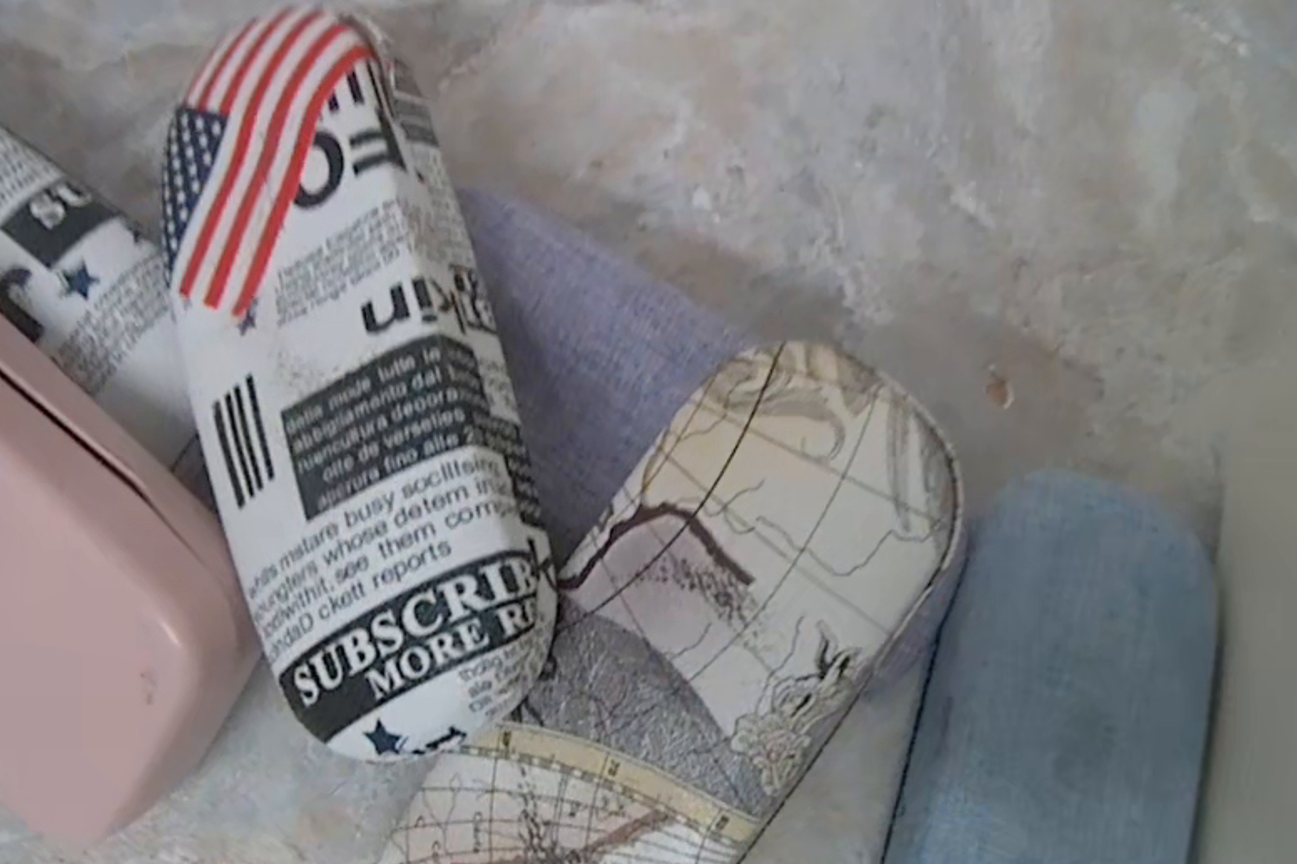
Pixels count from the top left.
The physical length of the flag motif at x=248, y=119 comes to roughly 6.5 cm.
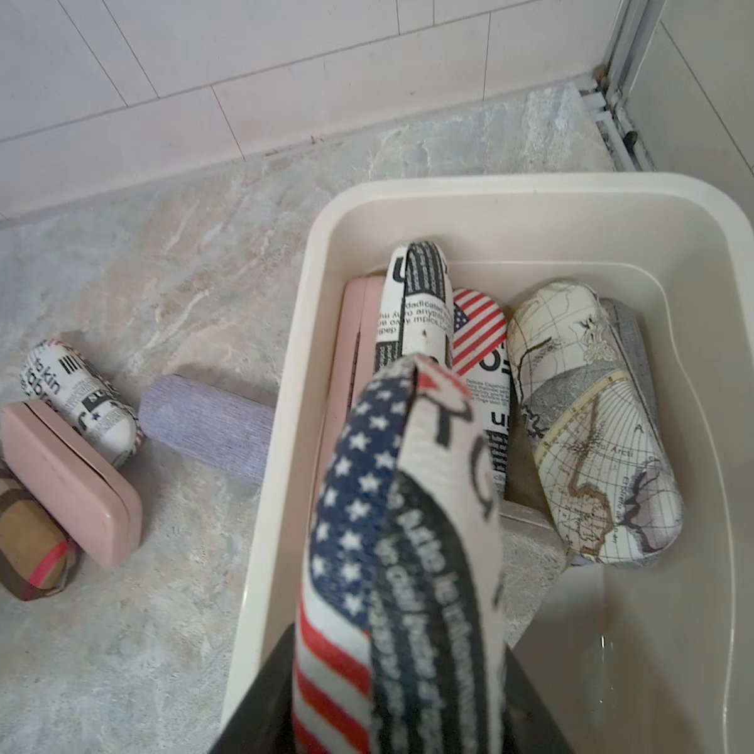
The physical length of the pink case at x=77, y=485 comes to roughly 16.9 cm.
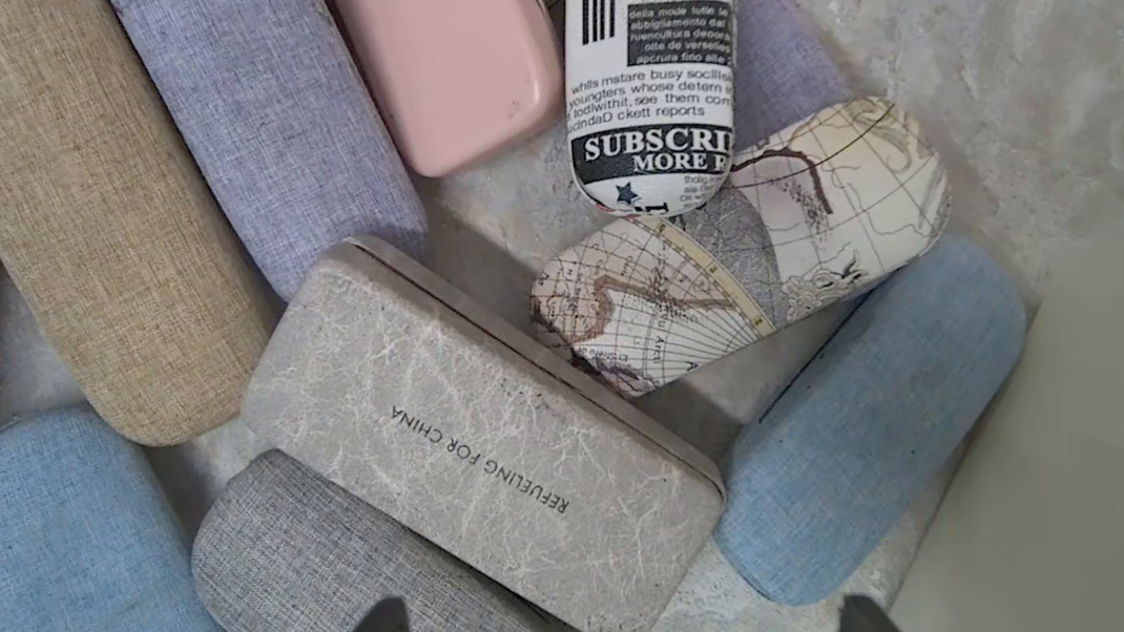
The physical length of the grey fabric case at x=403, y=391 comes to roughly 15.7 cm.
